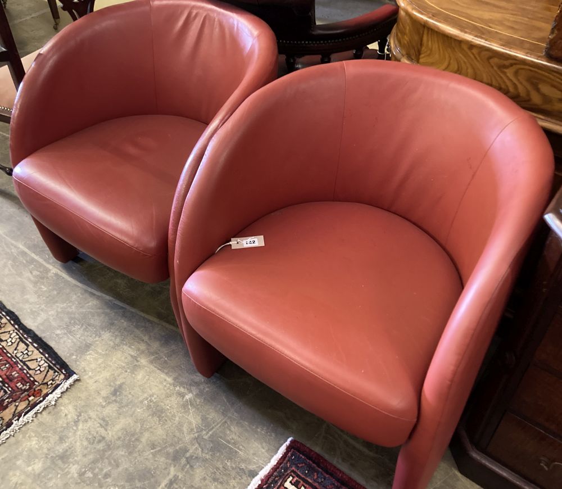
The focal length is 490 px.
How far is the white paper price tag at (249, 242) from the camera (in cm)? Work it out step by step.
Opposite edges: (228, 243), (264, 239)
Real size ≈ 8.7 cm
Size in pixels = √((264 − 228)² + (243 − 239)²) = 36 px
Distance = focal length × real size ÷ size in pixels = 490 × 8.7 ÷ 36 = 118.4 cm
